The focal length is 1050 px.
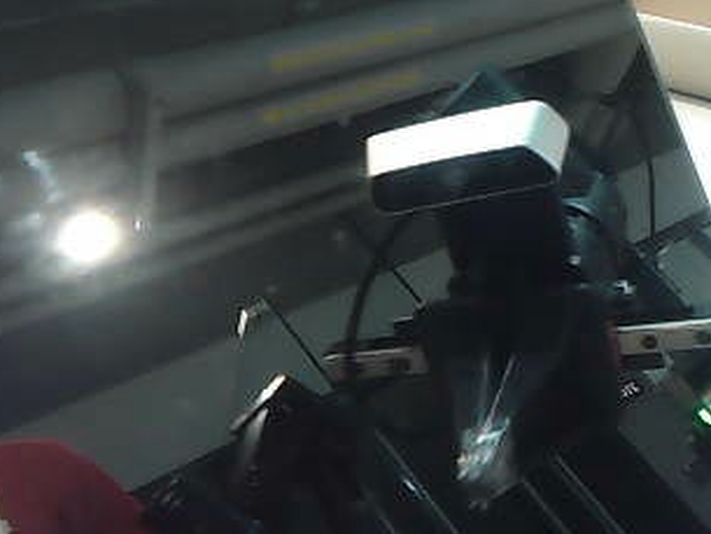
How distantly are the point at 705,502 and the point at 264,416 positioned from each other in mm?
119

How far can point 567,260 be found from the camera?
9.81 inches

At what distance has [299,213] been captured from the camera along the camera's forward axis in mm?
246

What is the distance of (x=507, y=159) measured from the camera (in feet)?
0.772

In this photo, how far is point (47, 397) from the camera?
0.722 feet

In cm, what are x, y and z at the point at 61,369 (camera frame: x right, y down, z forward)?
(-5.8, 2.0, 22.2)

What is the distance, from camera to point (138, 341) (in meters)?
0.228

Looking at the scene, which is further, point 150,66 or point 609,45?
point 609,45

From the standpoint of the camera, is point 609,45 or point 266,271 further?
point 609,45

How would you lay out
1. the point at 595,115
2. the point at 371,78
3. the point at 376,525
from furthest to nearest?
the point at 595,115
the point at 371,78
the point at 376,525

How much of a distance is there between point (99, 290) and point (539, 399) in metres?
0.105

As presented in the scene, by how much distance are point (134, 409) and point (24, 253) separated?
3.8 centimetres

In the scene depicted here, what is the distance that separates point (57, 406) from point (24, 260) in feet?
0.098

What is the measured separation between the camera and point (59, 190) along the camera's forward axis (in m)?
0.227

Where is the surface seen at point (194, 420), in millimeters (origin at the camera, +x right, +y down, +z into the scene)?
(-33, 32, 229)

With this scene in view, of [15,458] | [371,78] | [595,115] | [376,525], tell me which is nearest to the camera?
[15,458]

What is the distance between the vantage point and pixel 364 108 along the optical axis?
0.842ft

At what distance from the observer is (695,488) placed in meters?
0.270

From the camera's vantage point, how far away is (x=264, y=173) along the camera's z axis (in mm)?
244

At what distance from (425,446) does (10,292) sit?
0.309 feet

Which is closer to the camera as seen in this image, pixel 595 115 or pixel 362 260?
pixel 362 260

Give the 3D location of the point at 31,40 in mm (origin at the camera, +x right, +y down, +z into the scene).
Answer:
(-67, -47, 228)
